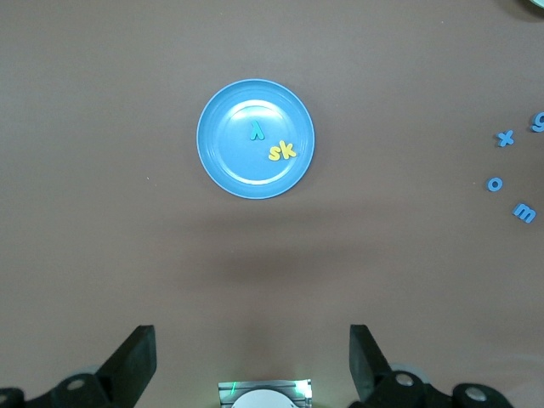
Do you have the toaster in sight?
No
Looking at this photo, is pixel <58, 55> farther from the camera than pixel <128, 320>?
No
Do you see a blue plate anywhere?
Yes
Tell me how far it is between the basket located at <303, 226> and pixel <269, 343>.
No basket in view, so I can't say.
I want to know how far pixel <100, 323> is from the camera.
About 0.646 meters
